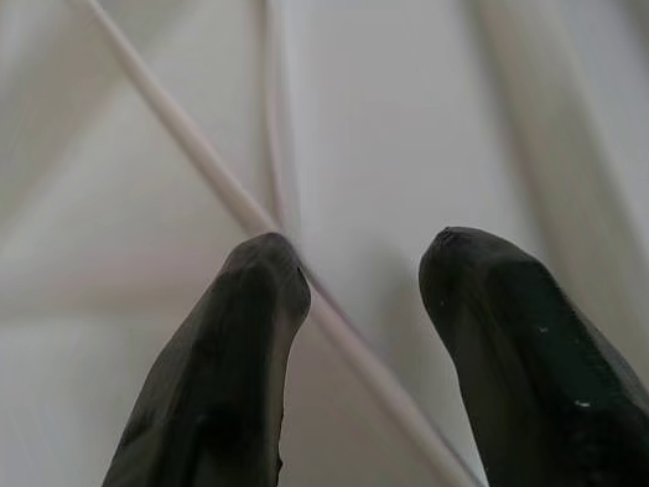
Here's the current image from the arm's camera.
**Question:** Hey, which is nearer the camera, the spot at pixel x=224, y=324 or the spot at pixel x=446, y=87? Return JSON.
**Answer:** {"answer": "spot at pixel x=224, y=324"}

**Question:** what's the gap in depth from the spot at pixel x=456, y=342 to the spot at pixel x=51, y=219
Measure in centimetres. Return JSON.
**Answer:** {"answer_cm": 4.7}

**Question:** depth check: the spot at pixel x=473, y=408 beyond the spot at pixel x=447, y=149? Return JSON.
**Answer:** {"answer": false}

